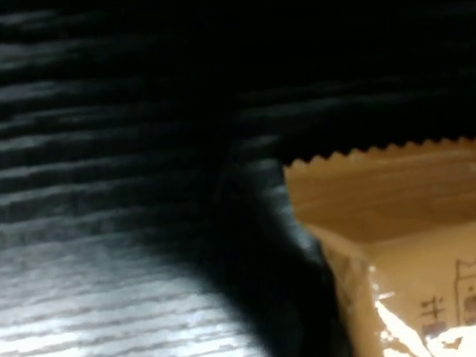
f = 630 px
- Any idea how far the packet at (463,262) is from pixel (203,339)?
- Approx. 0.050m.
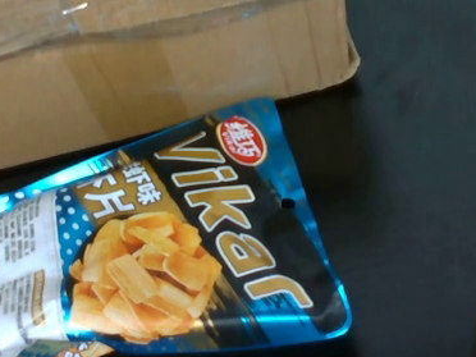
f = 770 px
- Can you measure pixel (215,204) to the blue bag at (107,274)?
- Approx. 0.066m.
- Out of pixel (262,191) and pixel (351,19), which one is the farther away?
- Pixel (351,19).
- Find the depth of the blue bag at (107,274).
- Approx. 0.368m.
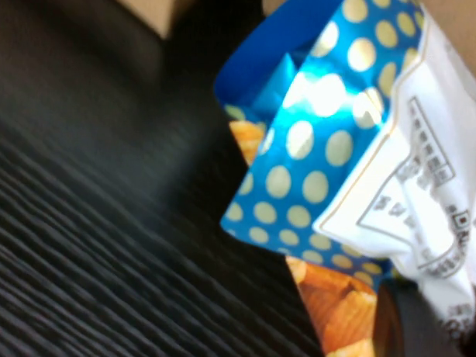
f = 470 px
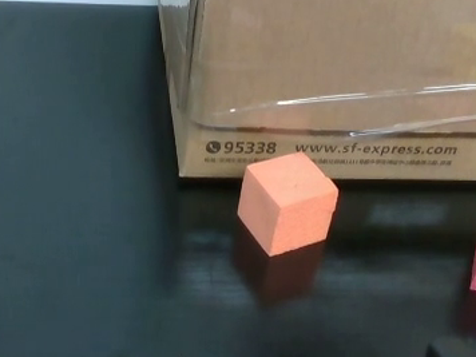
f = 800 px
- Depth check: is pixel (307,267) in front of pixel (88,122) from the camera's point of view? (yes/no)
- Yes.
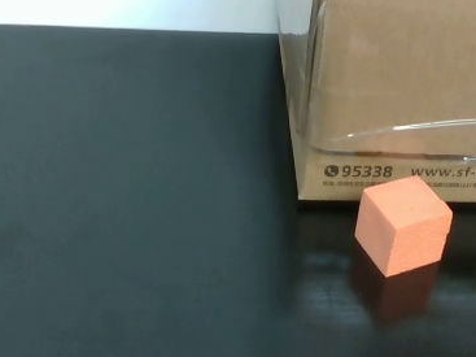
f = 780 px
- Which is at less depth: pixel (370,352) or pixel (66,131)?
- Pixel (370,352).
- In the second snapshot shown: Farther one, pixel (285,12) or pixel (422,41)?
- Pixel (422,41).
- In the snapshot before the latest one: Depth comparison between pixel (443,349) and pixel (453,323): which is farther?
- Pixel (453,323).
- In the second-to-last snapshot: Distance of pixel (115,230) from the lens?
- Approx. 0.431m.
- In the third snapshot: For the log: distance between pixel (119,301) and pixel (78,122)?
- Approx. 0.070m.
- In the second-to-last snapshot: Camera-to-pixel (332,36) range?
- Approx. 0.410m.
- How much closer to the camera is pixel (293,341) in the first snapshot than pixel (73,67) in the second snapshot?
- 0.286m.
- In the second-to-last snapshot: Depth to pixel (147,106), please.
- Approx. 0.526m.
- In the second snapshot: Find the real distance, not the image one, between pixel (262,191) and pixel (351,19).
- Approx. 0.150m.
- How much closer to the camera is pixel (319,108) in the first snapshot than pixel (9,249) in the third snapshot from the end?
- 0.063m.
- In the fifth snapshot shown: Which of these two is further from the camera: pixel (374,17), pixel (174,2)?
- Pixel (174,2).
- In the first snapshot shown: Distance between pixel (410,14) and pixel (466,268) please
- Approx. 0.041m.
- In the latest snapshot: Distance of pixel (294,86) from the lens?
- Approx. 0.480m.
